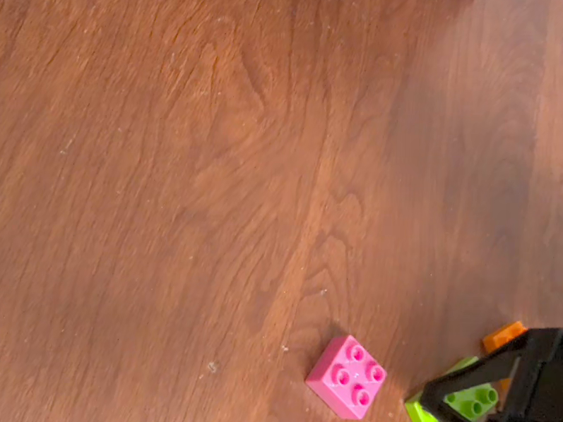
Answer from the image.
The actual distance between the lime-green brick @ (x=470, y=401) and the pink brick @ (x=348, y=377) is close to 3.6 inches.
